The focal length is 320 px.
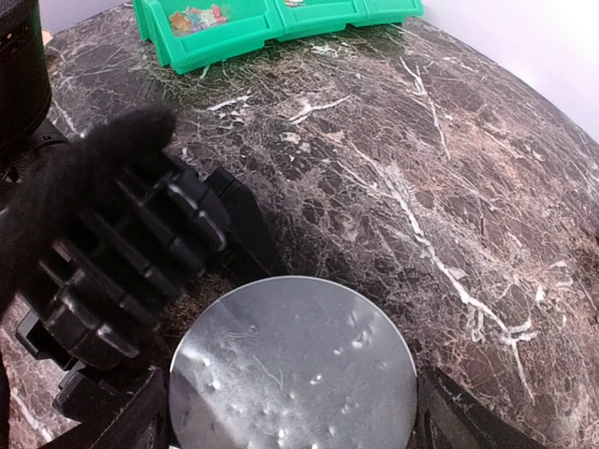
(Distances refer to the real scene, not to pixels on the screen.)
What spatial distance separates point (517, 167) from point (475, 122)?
0.064 meters

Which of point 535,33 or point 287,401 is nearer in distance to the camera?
point 287,401

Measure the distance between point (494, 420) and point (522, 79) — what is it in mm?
519

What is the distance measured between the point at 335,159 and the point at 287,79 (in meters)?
0.112

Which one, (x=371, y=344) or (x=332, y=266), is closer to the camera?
(x=371, y=344)

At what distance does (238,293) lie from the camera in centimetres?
10.7

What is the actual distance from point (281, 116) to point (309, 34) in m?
0.153

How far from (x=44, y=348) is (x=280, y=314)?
0.296 feet

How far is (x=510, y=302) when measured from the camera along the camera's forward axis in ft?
0.582

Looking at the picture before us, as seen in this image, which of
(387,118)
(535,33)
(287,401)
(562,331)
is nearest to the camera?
(287,401)

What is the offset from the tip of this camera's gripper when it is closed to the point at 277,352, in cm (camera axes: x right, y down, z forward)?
(-0.5, -1.1, 0.4)

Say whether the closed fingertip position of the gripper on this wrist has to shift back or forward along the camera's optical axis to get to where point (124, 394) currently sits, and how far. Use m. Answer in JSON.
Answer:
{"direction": "back", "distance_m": 0.022}

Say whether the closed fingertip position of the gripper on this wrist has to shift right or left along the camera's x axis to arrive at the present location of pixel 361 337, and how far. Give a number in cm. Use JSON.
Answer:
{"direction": "right", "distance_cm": 2.3}

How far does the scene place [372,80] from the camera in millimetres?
297

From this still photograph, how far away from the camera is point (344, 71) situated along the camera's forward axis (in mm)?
303

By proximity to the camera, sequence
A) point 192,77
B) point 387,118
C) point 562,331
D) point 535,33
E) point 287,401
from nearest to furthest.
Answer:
point 287,401
point 562,331
point 387,118
point 192,77
point 535,33

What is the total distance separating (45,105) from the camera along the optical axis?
101mm

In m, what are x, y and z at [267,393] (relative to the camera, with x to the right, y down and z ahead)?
(-0.007, 0.052, 0.090)

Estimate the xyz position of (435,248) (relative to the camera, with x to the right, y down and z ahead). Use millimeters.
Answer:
(96, 15, 197)

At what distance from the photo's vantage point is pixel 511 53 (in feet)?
1.185

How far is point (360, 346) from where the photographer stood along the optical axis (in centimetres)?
9.8

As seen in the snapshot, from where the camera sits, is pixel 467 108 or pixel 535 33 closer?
pixel 467 108

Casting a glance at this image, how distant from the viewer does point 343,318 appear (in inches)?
4.07

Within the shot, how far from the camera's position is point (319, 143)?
0.241 metres

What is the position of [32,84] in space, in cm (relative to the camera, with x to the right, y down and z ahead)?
(-9.9, -5.4, 8.7)

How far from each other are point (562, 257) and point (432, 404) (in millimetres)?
217

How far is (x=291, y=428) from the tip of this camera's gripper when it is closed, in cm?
1.4
